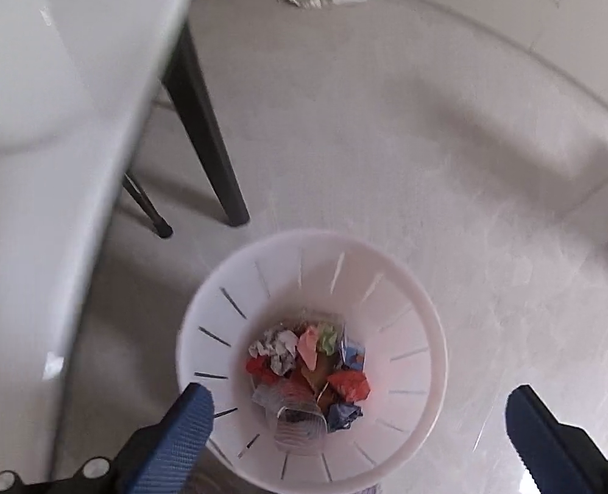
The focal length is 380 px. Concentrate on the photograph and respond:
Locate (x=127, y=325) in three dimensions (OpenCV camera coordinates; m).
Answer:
(-0.444, 0.180, 0.850)

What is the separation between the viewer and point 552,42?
1.179 metres

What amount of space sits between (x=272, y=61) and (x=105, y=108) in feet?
3.849

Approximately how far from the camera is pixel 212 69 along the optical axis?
1.161 metres

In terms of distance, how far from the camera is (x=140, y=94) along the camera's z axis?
0.156 meters

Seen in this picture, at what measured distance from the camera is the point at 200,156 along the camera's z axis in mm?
703

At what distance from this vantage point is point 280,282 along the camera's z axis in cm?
45.8

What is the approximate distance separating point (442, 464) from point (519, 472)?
0.766 feet

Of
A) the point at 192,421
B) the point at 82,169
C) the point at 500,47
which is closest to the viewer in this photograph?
the point at 192,421

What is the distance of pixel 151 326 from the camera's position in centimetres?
85.3

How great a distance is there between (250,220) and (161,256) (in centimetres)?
24.9

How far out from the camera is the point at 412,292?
1.313 feet

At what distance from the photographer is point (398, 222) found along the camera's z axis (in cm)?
96.4

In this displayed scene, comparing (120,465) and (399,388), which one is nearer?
(120,465)

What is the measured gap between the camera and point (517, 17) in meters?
1.186

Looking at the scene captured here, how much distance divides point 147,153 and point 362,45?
0.828 m

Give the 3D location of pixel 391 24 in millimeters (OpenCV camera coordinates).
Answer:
(313, -909, 1300)

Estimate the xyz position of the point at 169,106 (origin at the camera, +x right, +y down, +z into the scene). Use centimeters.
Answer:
(-44.5, -46.1, 111.1)

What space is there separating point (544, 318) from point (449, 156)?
554mm

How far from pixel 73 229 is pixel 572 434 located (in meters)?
0.179

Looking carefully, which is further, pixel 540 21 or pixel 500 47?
pixel 500 47

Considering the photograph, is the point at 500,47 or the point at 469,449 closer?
the point at 469,449

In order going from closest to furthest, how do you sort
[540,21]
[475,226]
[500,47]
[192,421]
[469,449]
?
[192,421] < [469,449] < [475,226] < [540,21] < [500,47]
